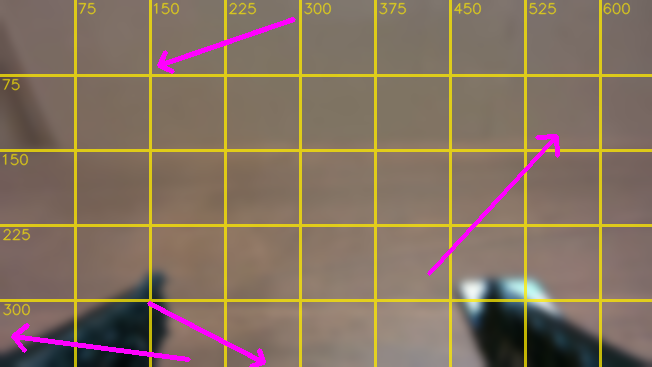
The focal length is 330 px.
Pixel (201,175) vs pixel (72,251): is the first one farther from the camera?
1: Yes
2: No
1

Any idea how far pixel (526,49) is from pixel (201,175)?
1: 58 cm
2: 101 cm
1

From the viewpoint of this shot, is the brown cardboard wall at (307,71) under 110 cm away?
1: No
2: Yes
2

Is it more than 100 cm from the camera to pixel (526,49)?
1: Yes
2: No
2

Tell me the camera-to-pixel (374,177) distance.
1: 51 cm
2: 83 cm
1

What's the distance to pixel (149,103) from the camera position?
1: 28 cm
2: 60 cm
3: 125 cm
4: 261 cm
2

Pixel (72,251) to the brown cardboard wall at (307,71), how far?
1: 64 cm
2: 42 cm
2

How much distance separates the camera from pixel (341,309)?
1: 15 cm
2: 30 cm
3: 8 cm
2

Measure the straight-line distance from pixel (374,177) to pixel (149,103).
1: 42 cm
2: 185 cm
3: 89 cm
1

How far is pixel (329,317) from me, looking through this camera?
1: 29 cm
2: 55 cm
1

